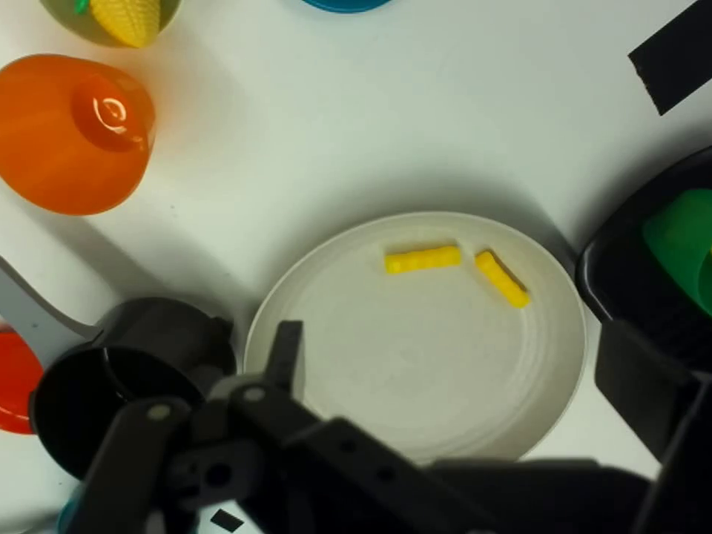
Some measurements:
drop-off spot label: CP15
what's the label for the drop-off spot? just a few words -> it's CP15
Can you tell how far the spot at 84,340 is from the camera? In mm, please. No need to be exact. -> 322
Would the cream plate near 416,355 be farther from the viewpoint than the orange cup near 53,141? Return a boolean. -> True
Which is closer to where the photo was taken from, the spot at 528,66 or the spot at 707,367? -> spot at 528,66
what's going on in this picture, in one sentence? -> a dark gripper is over a white surface with a pale oval plate holding two small yellow sticks, surrounded by colorful cups and dishes.
I need to know which of the spot at 144,95 and the point near 125,379 is farther from the camera. -> point near 125,379
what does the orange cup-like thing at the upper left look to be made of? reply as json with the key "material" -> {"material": "plastic"}
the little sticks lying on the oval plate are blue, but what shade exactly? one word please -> yellow
